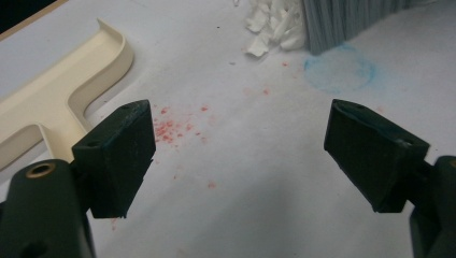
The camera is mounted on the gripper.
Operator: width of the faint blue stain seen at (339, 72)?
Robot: The faint blue stain seen at (339, 72): about 0.043 m.
